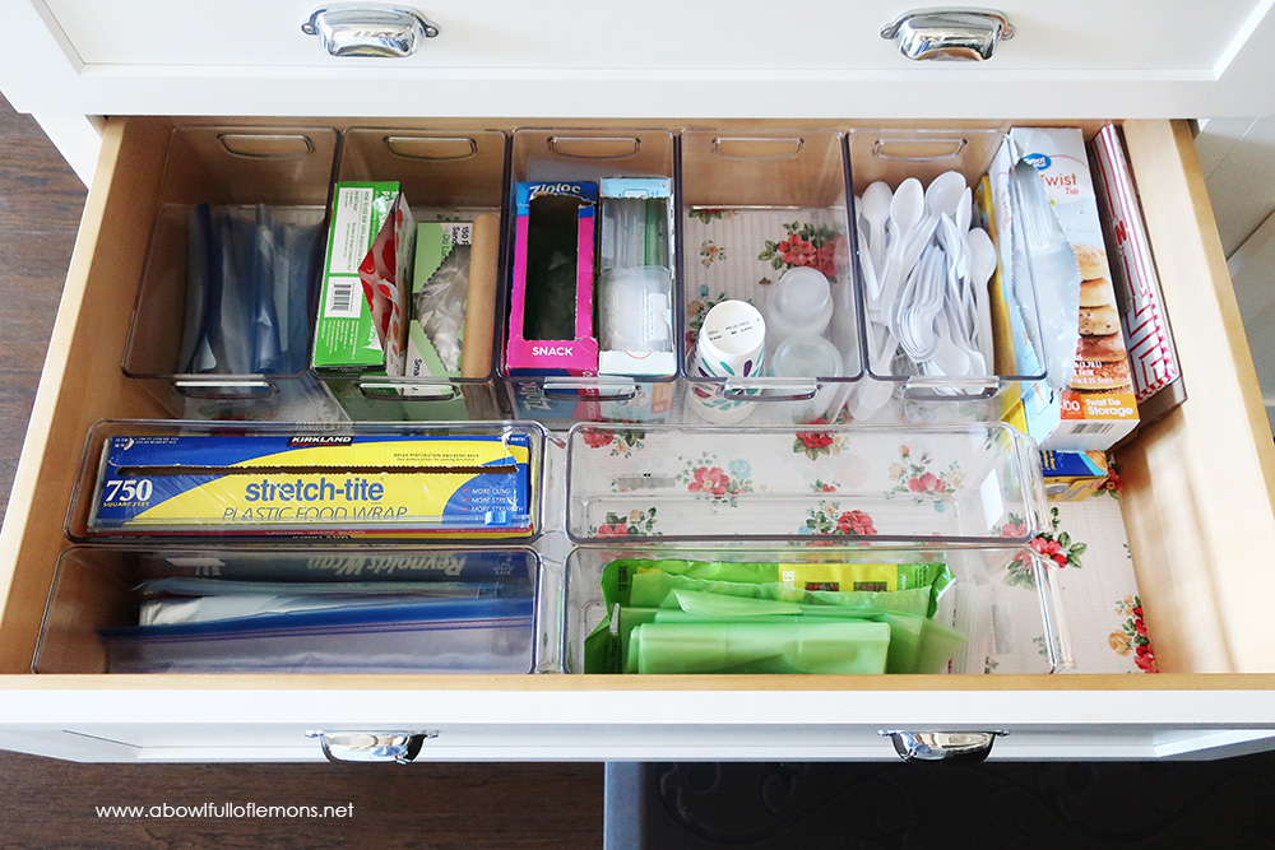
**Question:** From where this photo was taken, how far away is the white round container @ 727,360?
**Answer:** 32.7 in

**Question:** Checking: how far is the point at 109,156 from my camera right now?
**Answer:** 32.9 in

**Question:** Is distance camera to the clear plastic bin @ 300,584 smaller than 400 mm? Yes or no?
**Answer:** no

